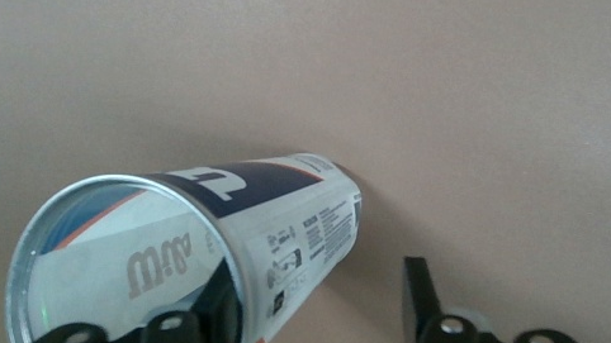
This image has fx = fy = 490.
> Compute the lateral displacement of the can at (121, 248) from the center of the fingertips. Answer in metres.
0.078 metres left
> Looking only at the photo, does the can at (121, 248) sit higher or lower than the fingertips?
Higher
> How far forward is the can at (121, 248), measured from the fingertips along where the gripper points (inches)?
Approx. 0.8 inches
